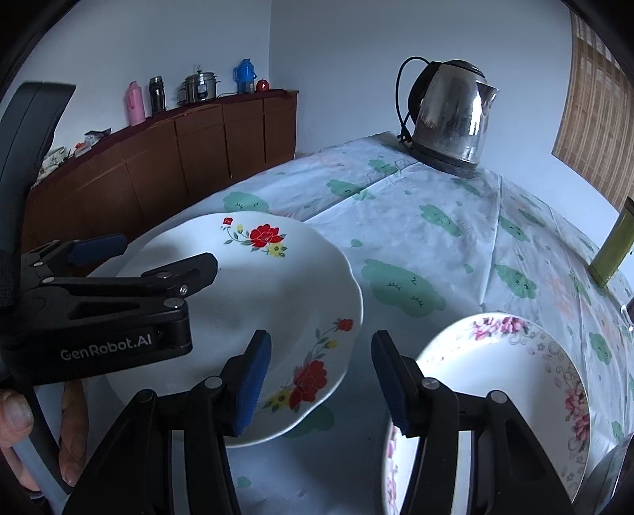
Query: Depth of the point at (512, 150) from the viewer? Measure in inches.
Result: 41.5 inches
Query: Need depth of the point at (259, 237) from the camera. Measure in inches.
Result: 7.6 inches
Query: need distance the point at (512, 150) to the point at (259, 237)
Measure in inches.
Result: 68.3 inches
